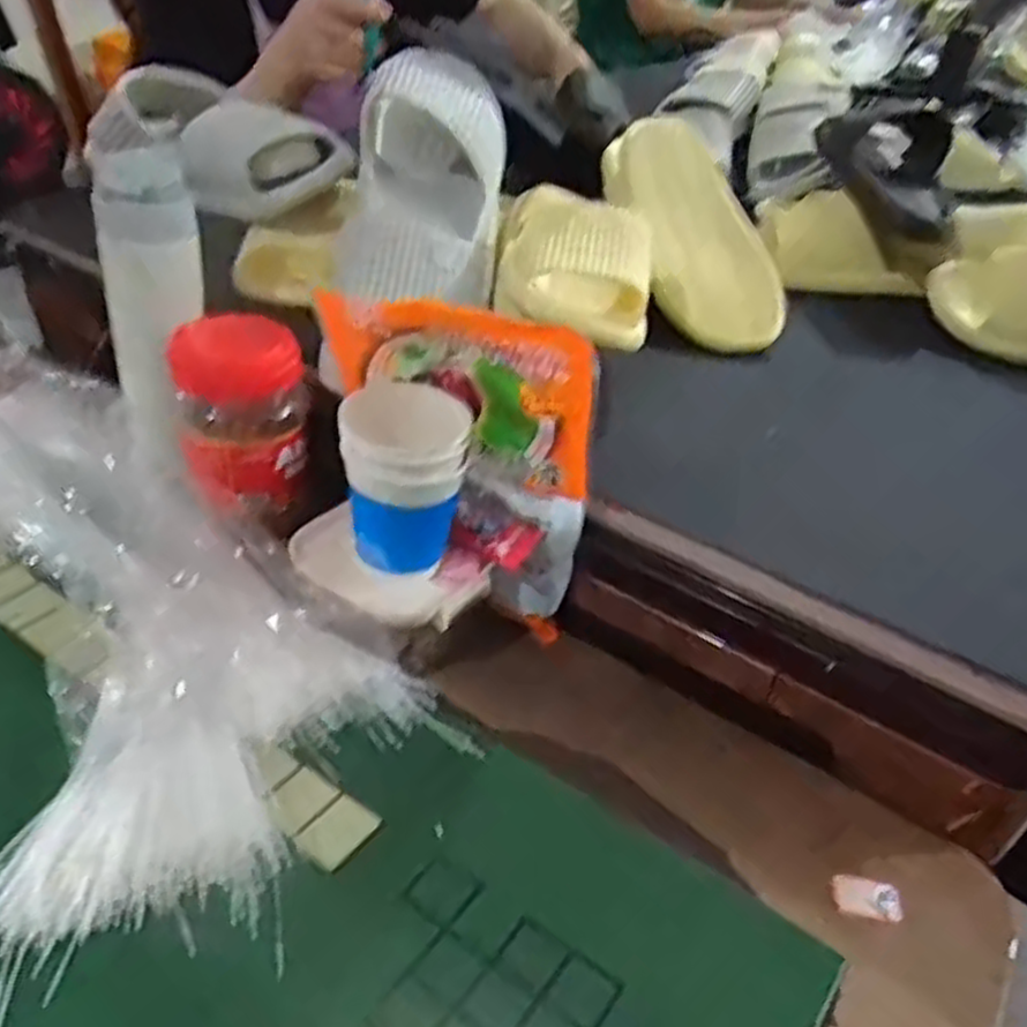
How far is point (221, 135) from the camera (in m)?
0.68
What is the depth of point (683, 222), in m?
0.71
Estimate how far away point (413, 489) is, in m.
0.47
